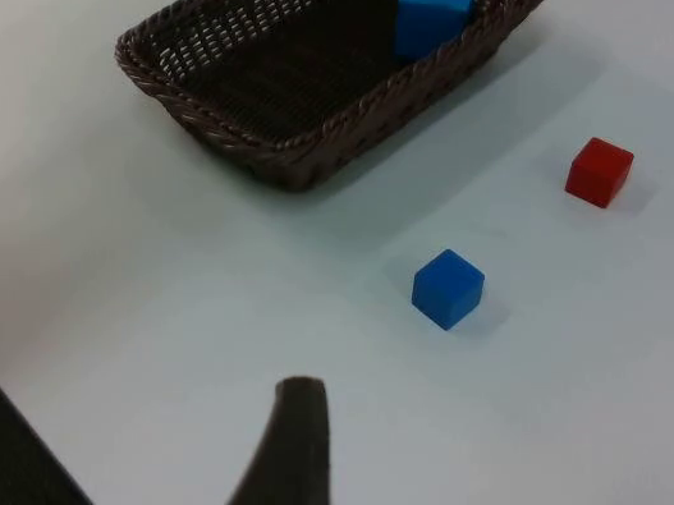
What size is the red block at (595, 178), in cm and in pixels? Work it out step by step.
Physical span ≈ 4.0 cm
Endpoints: (586, 199), (611, 144)
Apparent span = √((611 − 586)² + (199 − 144)²) = 60 px
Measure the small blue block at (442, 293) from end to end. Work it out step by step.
Physical span ≈ 4.1 cm
Endpoints: (426, 315), (468, 262)
Apparent span = √((468 − 426)² + (315 − 262)²) = 68 px
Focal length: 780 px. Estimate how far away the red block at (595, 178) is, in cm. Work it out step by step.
Depth = focal length × physical span ÷ apparent span = 780 × 4.0 ÷ 60 = 52.0 cm
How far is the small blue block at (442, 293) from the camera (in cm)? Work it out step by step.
Depth = focal length × physical span ÷ apparent span = 780 × 4.1 ÷ 68 = 47.0 cm
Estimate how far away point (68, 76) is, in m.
0.663
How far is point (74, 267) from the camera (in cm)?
52.0
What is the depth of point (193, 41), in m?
0.605
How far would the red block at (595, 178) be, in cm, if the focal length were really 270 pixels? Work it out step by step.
Depth = focal length × physical span ÷ apparent span = 270 × 4.0 ÷ 60 = 18.0 cm
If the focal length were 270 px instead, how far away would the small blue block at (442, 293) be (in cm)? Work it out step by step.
Depth = focal length × physical span ÷ apparent span = 270 × 4.1 ÷ 68 = 16.3 cm
